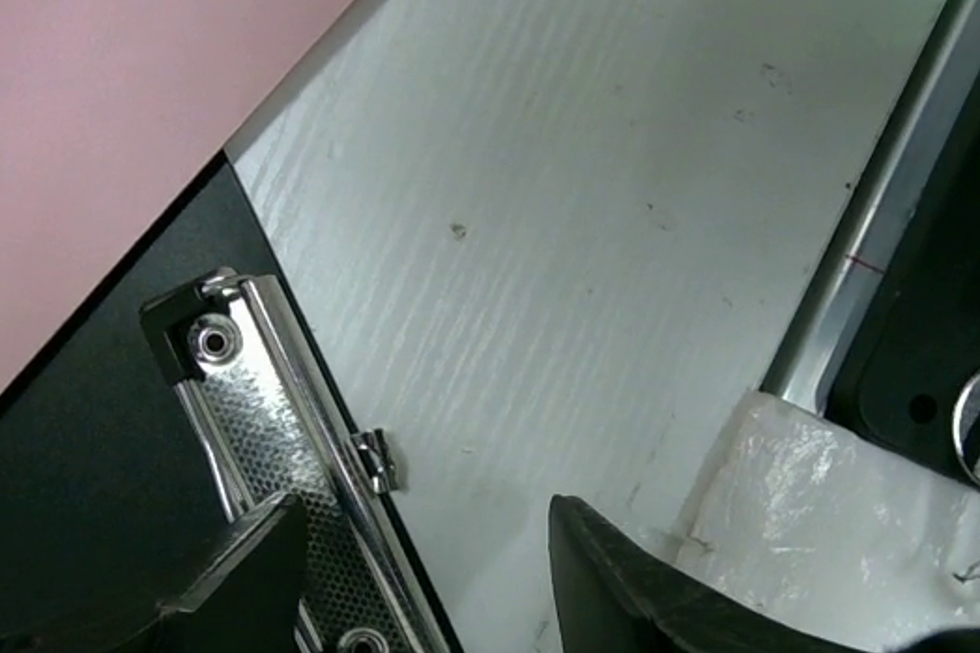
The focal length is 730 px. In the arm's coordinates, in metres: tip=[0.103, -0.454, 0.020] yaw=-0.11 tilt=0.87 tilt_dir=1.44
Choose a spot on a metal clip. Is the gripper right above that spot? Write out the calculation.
Metal clip: at (266, 420)
Spot straight below the gripper: (425, 506)
Gap right in the picture ≈ -0.032 m
Gap up in the picture ≈ 0.018 m
Picture right, in the arm's axes = (cos(yaw), sin(yaw)) = (cos(-0.11), sin(-0.11)) = (0.994, -0.110)
Picture up, in the arm's axes = (-sin(yaw), cos(yaw)) = (0.110, 0.994)
Move = gap right * picture right + gap up * picture up = -0.032 * (0.994, -0.110) + 0.018 * (0.110, 0.994) = (-0.030, 0.021) m
Goal = tip + move = (0.103, -0.454) + (-0.030, 0.021) = (0.073, -0.433) m
Distance to move = sqrt((-0.030)^2 + 0.021^2) = 0.037 m
Lined up (within 0.02 m)? 0.037 >= 0.02, so no
